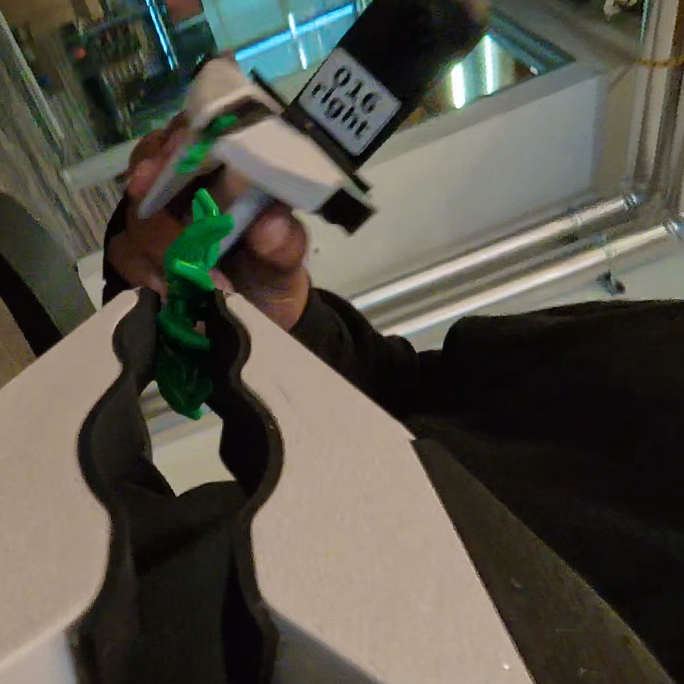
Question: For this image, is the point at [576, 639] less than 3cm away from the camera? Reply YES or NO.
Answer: NO

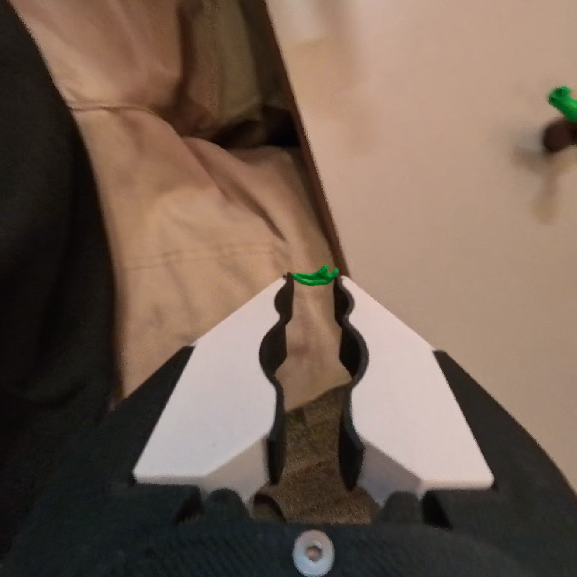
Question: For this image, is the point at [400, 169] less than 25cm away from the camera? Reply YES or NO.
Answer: YES

